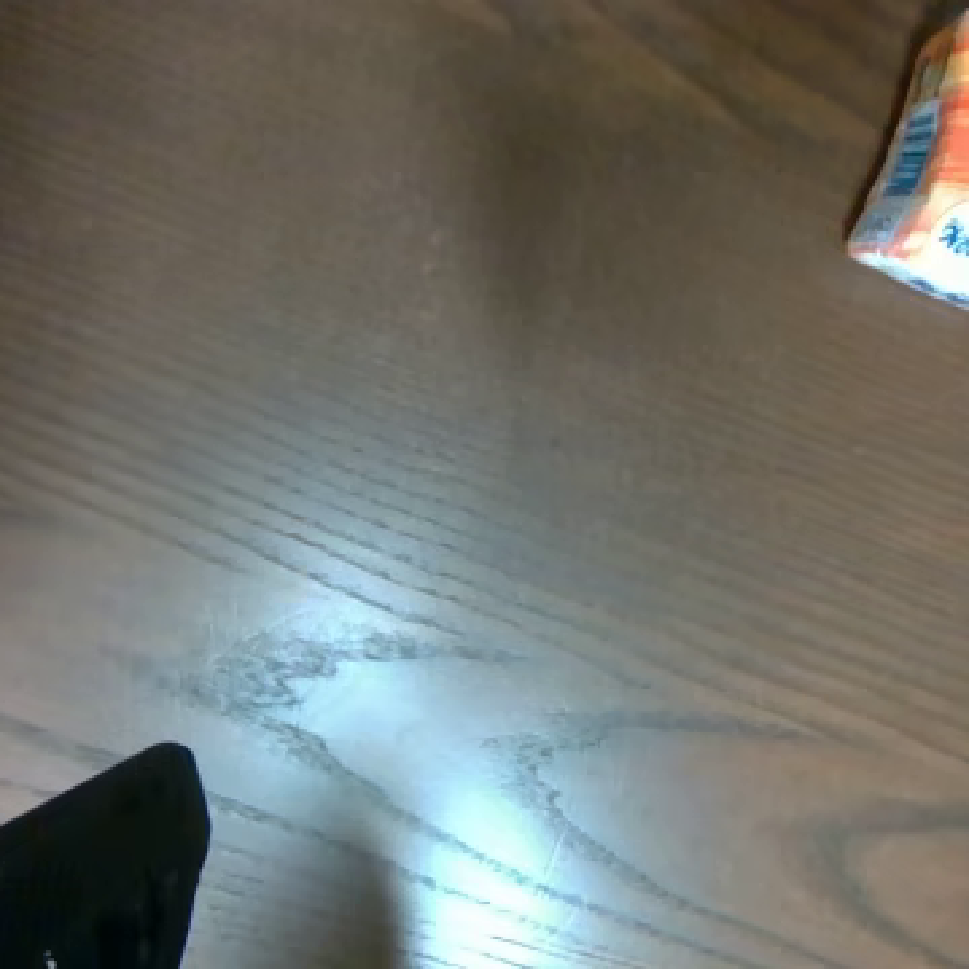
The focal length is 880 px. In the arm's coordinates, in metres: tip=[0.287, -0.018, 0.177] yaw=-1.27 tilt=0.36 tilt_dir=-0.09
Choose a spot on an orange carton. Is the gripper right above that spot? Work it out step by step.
Orange carton: at (959, 227)
Spot straight below the gripper: (525, 522)
Error right in the picture ≈ 0.123 m
Error up in the picture ≈ 0.091 m
Picture right, in the arm's axes = (cos(yaw), sin(yaw)) = (cos(-1.27), sin(-1.27)) = (0.296, -0.955)
Picture up, in the arm's axes = (-sin(yaw), cos(yaw)) = (0.955, 0.296)
Move = error right × picture right + error up × picture up = 0.123 × (0.296, -0.955) + 0.091 × (0.955, 0.296) = (0.123, -0.091) m
Target = tip + move = (0.287, -0.018) + (0.123, -0.091) = (0.410, -0.109) m
Length of the move = √(0.123² + (-0.091)²) = 0.153 m
Lined up (within 0.02 m)? 0.153 ≥ 0.02, so no
